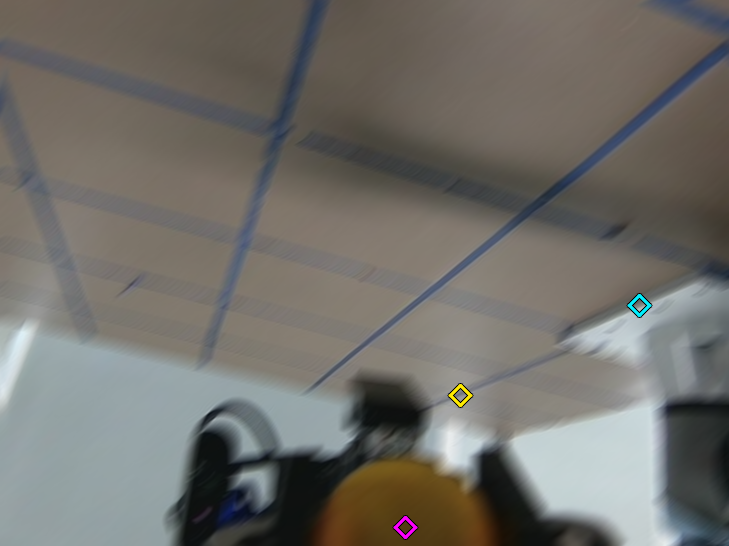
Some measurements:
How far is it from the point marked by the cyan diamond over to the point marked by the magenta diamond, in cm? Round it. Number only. 65
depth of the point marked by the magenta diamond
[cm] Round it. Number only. 13
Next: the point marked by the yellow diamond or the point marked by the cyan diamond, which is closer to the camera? point marked by the cyan diamond
